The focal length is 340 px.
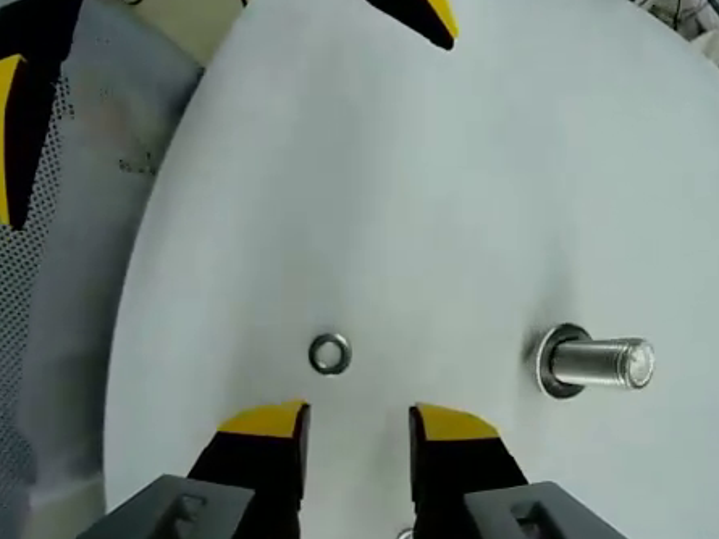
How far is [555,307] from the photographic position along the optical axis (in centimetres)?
15.6

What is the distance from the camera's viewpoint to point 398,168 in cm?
17.1

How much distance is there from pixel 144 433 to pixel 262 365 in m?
0.083

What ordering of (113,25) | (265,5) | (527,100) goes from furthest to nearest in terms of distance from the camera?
(265,5)
(527,100)
(113,25)

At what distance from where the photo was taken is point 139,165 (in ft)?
0.563

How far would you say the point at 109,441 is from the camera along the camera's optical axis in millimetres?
141

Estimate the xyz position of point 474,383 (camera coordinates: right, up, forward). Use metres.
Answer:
(0.054, -0.054, 0.149)

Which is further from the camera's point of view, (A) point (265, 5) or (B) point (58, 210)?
(A) point (265, 5)

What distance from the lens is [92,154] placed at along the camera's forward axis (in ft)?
0.464

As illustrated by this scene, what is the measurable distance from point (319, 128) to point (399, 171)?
0.168 ft

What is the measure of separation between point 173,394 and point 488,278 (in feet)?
0.552

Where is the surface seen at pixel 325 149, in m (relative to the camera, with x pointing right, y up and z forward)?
(-0.018, 0.064, 0.173)

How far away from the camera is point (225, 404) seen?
0.147 metres

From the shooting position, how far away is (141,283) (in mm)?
160

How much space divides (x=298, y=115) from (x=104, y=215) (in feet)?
0.425

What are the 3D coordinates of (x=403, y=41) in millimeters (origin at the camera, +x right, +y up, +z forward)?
(31, 152, 191)

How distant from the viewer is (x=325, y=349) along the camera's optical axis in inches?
6.02

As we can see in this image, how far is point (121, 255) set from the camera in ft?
0.569

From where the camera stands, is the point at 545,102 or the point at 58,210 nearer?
the point at 58,210

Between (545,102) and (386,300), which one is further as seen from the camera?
(545,102)

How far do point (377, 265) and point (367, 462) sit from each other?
0.094 metres

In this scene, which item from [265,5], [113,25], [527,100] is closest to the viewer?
[113,25]

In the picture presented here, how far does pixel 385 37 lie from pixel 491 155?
109 mm
